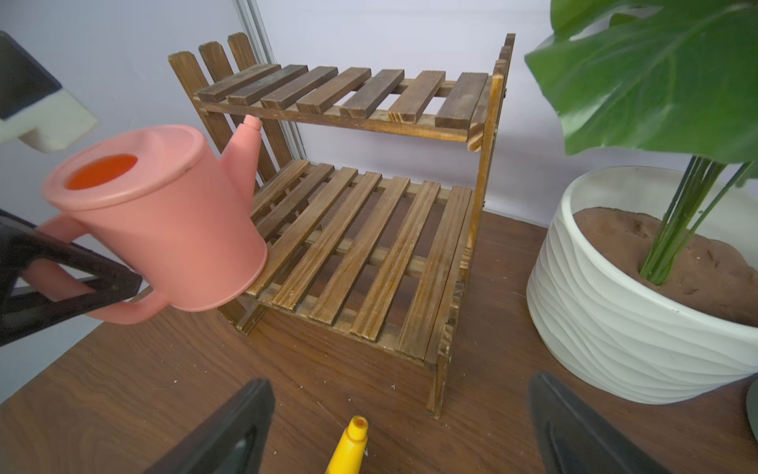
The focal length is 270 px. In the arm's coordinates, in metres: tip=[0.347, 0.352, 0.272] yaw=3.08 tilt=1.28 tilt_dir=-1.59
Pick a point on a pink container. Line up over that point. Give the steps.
Pink container: at (164, 229)
Spot straight below the gripper: below the picture
Offset right in the picture ≈ -0.168 m
Offset up in the picture ≈ 0.108 m
Picture right, in the arm's axes = (cos(yaw), sin(yaw)) = (cos(3.08), sin(3.08)) = (-0.998, 0.062)
Picture up, in the arm's axes = (-sin(yaw), cos(yaw)) = (-0.062, -0.998)
Move = offset right * picture right + offset up * picture up = -0.168 * (-0.998, 0.062) + 0.108 * (-0.062, -0.998) = (0.161, -0.118) m
New position = tip + move = (0.347, 0.352) + (0.161, -0.118) = (0.508, 0.234) m
Distance to move = sqrt(0.161^2 + (-0.118)^2) = 0.200 m
Lined up before moving (within 0.02 m)? 0.200 >= 0.02, so no
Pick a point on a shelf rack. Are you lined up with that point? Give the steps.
Shelf rack: at (360, 254)
Spot straight below the gripper: below the picture
Offset right in the picture ≈ -0.043 m
Offset up in the picture ≈ 0.151 m
Picture right, in the arm's axes = (cos(yaw), sin(yaw)) = (cos(3.08), sin(3.08)) = (-0.998, 0.062)
Picture up, in the arm's axes = (-sin(yaw), cos(yaw)) = (-0.062, -0.998)
Move = offset right * picture right + offset up * picture up = -0.043 * (-0.998, 0.062) + 0.151 * (-0.062, -0.998) = (0.034, -0.153) m
New position = tip + move = (0.347, 0.352) + (0.034, -0.153) = (0.381, 0.199) m
Distance to move = sqrt(0.034^2 + (-0.153)^2) = 0.157 m
Lined up (within 0.02 m)? 0.157 >= 0.02, so no
